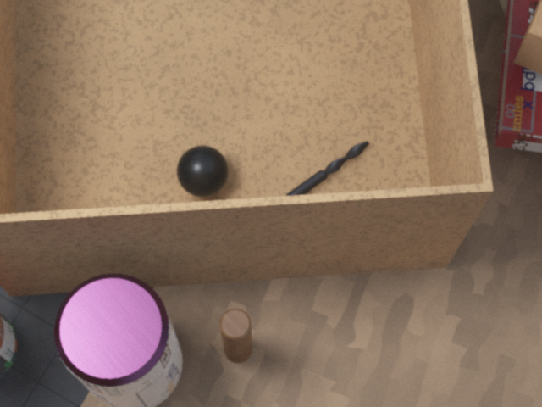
**Question:** Let me know the depth of the cylinder located at (236, 335).
**Answer:** 0.689 m

**Question:** Estimate the distance between the camera and the can located at (118, 341).
**Answer:** 0.652 m

**Question:** Checking: how far is the ball located at (202, 170) from my camera right now?
**Answer:** 0.772 m

**Question:** The surface at (228, 93): more than 0.49 m from the lens or not?
**Answer:** yes

**Question:** Can you tell me which is farther away, the surface at (334, 115) or the surface at (420, 219)?
**Answer:** the surface at (334, 115)

**Question:** If you measured straight from the ball located at (202, 170) to the can located at (118, 341) with a ruler, what would you get?
**Answer:** 0.162 m

**Question:** How far is the surface at (482, 158) to the cylinder located at (236, 335)?
**Answer:** 0.181 m

**Question:** Give me the range from the camera to the surface at (482, 158).
**Answer:** 0.636 m

